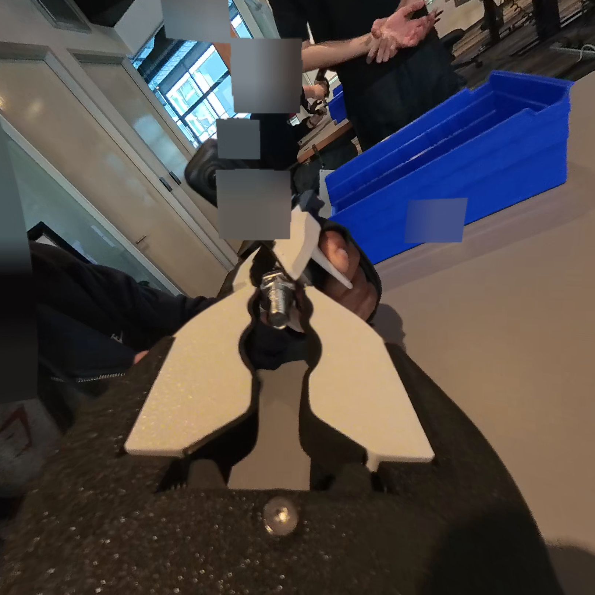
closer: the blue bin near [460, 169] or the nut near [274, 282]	the nut
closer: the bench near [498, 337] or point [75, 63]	the bench near [498, 337]
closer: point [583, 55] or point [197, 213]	point [583, 55]
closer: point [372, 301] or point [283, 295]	point [283, 295]
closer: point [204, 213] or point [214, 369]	point [214, 369]
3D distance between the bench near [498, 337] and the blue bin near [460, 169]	20 cm
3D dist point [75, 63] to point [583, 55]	399 cm
